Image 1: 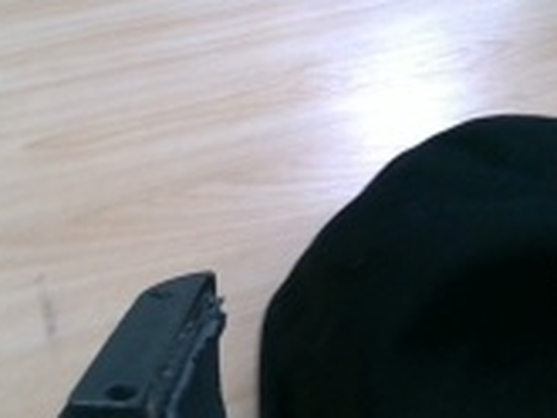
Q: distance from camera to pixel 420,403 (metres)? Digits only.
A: 0.174
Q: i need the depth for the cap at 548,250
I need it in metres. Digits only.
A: 0.172
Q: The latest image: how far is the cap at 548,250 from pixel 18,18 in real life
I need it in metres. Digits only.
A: 0.334
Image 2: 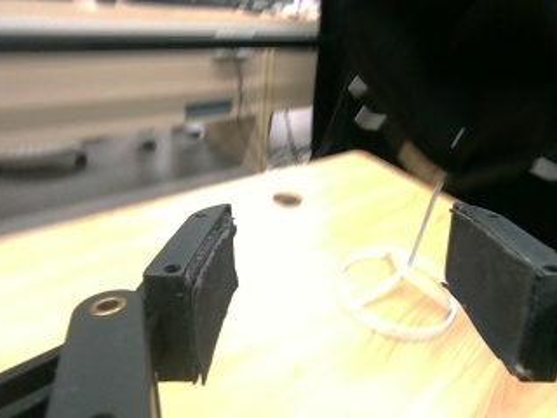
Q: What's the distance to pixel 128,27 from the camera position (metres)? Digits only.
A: 0.882
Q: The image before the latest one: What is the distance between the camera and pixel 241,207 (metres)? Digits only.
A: 0.300
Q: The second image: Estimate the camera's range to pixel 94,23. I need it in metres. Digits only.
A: 0.837
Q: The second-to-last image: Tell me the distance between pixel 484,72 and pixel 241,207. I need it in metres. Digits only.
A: 0.160
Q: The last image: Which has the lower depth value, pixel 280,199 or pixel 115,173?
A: pixel 280,199
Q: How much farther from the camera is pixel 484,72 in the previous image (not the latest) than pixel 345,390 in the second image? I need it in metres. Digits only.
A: 0.053
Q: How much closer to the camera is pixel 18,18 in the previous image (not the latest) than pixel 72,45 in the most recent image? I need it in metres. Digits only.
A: 0.412
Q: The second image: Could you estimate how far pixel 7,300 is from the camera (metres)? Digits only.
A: 0.393
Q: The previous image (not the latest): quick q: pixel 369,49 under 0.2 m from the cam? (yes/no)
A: no
